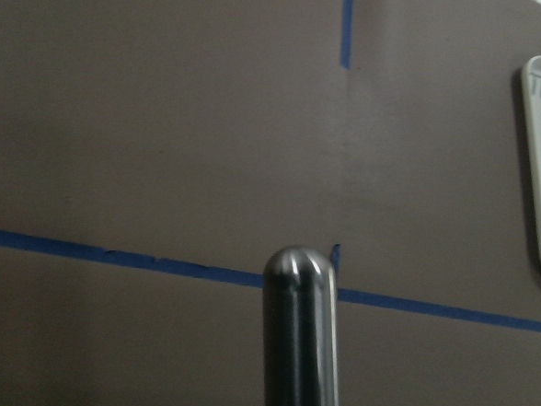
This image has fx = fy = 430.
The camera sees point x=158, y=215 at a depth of 305 mm.
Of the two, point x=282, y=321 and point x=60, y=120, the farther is point x=60, y=120.
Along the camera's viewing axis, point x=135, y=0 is 339 mm out.
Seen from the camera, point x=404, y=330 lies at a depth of 362 mm.
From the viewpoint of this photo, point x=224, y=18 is 367 mm away.
